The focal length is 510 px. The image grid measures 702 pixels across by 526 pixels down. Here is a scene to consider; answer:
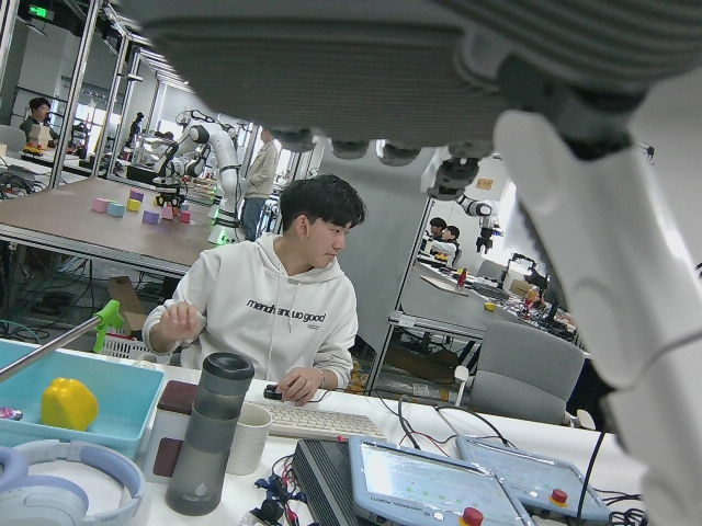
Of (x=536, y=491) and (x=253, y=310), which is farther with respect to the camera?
(x=253, y=310)

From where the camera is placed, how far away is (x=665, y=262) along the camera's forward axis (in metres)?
0.07

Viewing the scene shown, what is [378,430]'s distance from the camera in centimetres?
116.4

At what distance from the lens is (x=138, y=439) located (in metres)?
0.72

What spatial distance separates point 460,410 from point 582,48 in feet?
4.85

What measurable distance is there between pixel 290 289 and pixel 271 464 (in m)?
0.61

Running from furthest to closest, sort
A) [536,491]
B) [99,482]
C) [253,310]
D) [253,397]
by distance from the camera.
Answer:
1. [253,310]
2. [253,397]
3. [536,491]
4. [99,482]

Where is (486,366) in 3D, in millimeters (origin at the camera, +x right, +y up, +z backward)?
(621, -491, -2354)

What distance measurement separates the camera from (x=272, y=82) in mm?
86

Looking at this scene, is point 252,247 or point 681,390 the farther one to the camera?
point 252,247

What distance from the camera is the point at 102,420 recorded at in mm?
890

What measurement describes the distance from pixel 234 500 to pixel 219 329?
0.67m

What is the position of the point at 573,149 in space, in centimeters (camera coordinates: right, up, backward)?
(3.2, 1.6, -7.4)

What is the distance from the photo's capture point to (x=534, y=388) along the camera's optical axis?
2.28 metres

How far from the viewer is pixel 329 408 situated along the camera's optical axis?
4.026 ft

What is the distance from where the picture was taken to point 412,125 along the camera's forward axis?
93 millimetres

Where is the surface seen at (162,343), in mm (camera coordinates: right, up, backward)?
(-489, -213, -1306)

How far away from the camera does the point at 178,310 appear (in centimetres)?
126.7

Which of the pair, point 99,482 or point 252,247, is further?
point 252,247

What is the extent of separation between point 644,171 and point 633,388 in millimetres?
32

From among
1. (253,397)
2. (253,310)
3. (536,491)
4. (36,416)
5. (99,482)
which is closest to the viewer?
(99,482)
